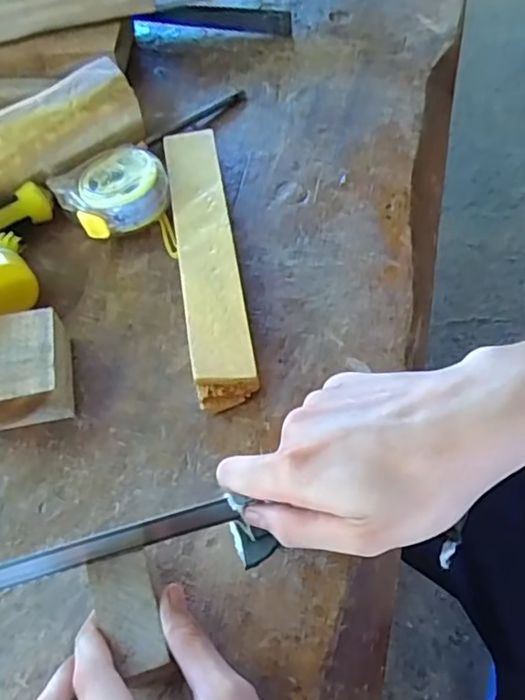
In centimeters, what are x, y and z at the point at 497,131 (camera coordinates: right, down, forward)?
(55.9, -50.1, 149.9)

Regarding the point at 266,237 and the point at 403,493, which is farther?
the point at 266,237

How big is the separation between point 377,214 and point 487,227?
1016mm

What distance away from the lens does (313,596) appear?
29.6 cm

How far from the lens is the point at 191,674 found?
0.24 metres

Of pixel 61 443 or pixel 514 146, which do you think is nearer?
pixel 61 443

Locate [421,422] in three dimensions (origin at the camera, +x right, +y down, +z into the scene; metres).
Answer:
(0.067, 0.032, 0.248)

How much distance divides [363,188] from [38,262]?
23.9 centimetres

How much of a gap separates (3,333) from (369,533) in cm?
24.7

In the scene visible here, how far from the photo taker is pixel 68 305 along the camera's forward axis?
419 mm

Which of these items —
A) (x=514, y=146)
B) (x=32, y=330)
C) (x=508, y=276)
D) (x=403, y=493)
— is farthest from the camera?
(x=514, y=146)

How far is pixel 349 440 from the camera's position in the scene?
25.5 cm

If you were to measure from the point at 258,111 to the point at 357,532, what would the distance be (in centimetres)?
37.7

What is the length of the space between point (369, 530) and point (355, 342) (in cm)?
16.0

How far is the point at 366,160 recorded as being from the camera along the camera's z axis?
47.9cm

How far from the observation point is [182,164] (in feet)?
1.49

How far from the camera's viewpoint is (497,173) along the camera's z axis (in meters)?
1.44

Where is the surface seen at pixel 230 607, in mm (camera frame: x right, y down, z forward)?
(-17, 135, 296)

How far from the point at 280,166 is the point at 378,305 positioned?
0.485 ft

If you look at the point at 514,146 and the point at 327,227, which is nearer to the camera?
the point at 327,227

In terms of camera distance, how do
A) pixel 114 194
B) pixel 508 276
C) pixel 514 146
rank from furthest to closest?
1. pixel 514 146
2. pixel 508 276
3. pixel 114 194

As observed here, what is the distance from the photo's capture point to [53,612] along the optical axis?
0.30 metres

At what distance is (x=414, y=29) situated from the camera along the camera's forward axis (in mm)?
569
